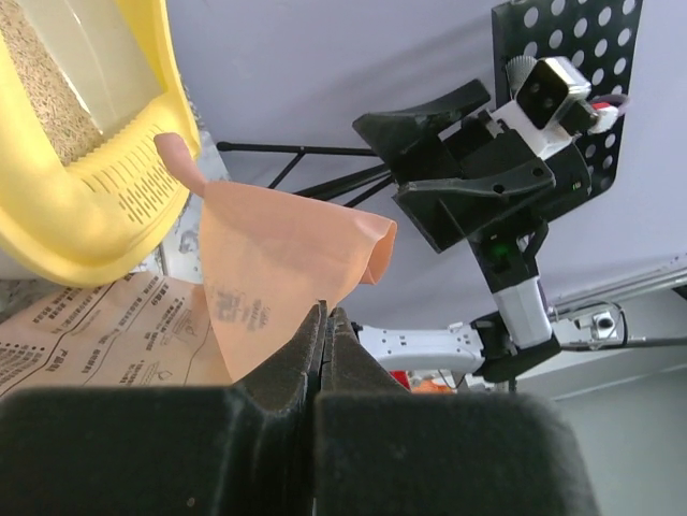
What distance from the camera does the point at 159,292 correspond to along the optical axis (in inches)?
11.86

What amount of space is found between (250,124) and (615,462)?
3.160m

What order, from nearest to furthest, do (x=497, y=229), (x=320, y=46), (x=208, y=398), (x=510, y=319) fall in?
(x=208, y=398)
(x=497, y=229)
(x=510, y=319)
(x=320, y=46)

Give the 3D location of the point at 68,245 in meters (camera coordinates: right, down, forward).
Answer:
(-0.153, -0.010, 0.229)

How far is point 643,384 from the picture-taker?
3038 mm

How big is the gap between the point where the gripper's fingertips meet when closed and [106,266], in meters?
0.184

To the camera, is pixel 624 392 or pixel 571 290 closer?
pixel 571 290

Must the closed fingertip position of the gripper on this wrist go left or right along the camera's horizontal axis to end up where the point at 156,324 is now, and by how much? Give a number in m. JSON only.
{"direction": "left", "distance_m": 0.123}

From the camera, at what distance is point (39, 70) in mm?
362

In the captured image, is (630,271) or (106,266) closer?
(106,266)

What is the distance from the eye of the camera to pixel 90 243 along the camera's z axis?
23.8 centimetres

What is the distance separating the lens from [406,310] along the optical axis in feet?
3.121

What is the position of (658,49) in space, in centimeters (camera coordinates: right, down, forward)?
(50.5, -34.5, 67.4)

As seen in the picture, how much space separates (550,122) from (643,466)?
324.1cm

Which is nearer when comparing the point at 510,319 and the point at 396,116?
the point at 396,116

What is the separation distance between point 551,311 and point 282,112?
68.8cm

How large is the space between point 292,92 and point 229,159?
165 mm

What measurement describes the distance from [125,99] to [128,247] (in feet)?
0.699

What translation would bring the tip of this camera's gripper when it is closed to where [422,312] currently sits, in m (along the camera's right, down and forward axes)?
(0.179, 0.093, 0.807)

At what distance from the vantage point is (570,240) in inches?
33.84

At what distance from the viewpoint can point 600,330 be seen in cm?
87.9

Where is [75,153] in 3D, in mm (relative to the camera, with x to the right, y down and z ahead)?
(-243, -99, 374)

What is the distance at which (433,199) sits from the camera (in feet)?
0.960

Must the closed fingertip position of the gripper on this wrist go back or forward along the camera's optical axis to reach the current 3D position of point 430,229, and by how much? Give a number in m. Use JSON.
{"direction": "forward", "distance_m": 0.165}

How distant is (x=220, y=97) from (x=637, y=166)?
2.560 ft

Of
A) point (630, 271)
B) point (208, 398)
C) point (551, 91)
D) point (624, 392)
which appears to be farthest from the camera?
point (624, 392)

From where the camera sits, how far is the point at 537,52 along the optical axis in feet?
1.838
